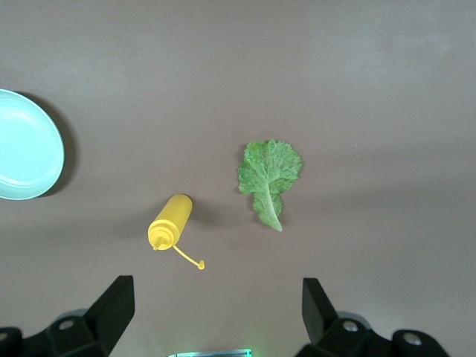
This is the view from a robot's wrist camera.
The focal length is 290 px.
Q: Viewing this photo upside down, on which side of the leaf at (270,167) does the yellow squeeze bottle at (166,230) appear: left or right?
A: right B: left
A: A
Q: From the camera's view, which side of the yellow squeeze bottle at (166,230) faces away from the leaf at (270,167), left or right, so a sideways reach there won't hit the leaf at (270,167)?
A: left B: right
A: A
